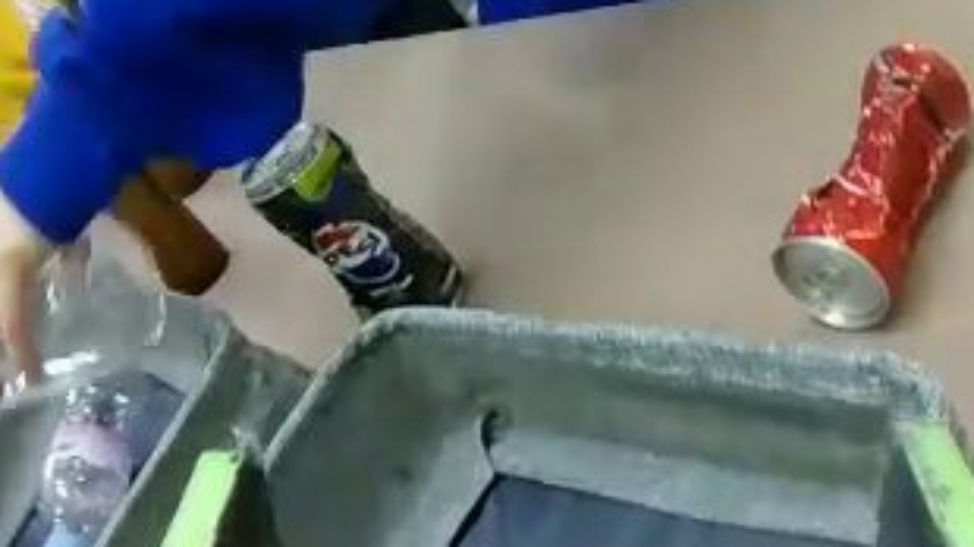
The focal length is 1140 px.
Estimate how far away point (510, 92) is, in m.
0.792
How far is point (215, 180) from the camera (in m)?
0.991
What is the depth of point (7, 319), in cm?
56.1
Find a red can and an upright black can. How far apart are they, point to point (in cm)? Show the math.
Red can: at (875, 193), depth ~ 44.8 cm
Upright black can: at (350, 221), depth ~ 58.9 cm
Difference across the image ~ 23.7 cm
Depth difference = 58.9 - 44.8 = 14.1 cm
Distance = sqrt(difference across the image**2 + depth difference**2) = sqrt(23.7**2 + 14.1**2) = 27.6 cm
